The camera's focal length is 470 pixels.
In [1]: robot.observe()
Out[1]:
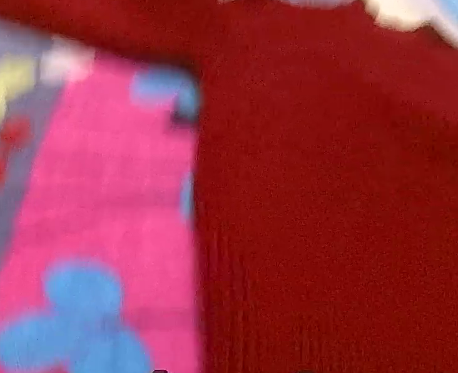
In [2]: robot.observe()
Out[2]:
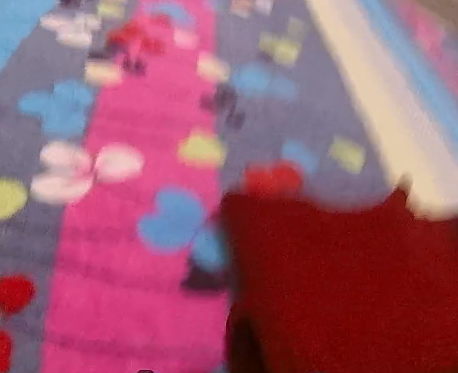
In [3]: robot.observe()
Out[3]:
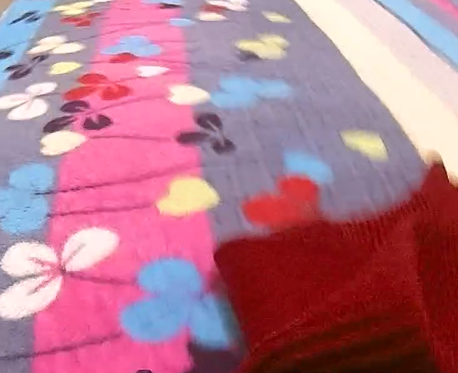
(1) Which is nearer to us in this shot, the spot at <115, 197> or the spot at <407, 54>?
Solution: The spot at <115, 197>.
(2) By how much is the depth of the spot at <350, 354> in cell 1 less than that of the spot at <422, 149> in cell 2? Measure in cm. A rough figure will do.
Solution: 38 cm.
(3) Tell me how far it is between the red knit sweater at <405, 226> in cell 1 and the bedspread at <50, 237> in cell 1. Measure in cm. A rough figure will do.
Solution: About 22 cm.
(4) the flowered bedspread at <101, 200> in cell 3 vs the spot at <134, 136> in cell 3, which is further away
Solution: The spot at <134, 136> in cell 3.
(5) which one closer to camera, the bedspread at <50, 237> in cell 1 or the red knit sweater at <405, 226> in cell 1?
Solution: The bedspread.
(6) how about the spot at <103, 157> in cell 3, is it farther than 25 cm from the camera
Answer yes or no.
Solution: Yes.
